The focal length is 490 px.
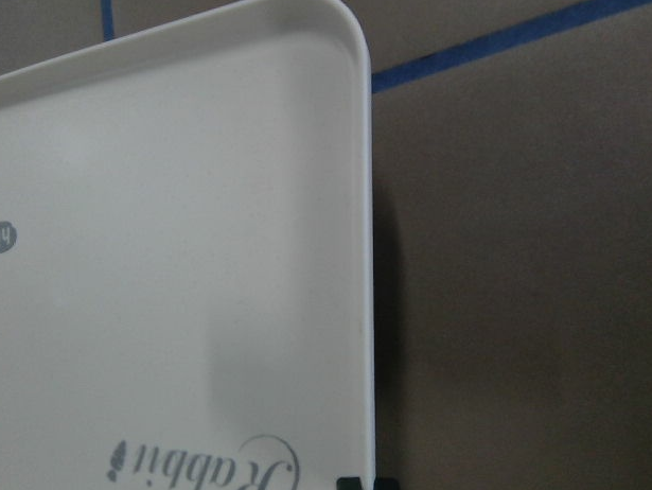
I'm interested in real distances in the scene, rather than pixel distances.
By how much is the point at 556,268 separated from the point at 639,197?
41 millimetres

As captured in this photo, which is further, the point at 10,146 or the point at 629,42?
the point at 10,146

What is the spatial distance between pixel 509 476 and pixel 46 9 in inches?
17.13

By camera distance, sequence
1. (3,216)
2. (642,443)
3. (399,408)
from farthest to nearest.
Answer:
(3,216)
(399,408)
(642,443)

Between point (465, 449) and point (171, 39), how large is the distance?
0.731 ft

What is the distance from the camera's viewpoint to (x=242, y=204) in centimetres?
21.2

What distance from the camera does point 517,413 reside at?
0.677ft

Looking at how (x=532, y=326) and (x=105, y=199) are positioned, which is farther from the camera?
(x=105, y=199)

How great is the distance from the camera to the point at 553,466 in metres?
0.20

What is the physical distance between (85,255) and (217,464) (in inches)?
4.68

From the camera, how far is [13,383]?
25.3 centimetres

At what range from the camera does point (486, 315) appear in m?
0.21

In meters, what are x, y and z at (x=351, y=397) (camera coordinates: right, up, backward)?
(0.010, -0.058, -0.187)

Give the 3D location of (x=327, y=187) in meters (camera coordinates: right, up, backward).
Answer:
(0.000, 0.024, -0.201)

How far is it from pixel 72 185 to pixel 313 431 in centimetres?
16.9

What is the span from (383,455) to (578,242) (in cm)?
12.9

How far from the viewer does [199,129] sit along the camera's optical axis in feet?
0.72

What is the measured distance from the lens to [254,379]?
8.02 inches

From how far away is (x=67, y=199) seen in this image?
0.25 meters

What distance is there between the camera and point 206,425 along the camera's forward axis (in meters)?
0.21

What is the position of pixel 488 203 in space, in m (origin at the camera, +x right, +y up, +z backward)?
(0.072, 0.019, -0.217)

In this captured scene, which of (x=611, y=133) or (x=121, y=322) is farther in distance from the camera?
(x=121, y=322)

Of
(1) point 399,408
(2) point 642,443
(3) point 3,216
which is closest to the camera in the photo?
(2) point 642,443
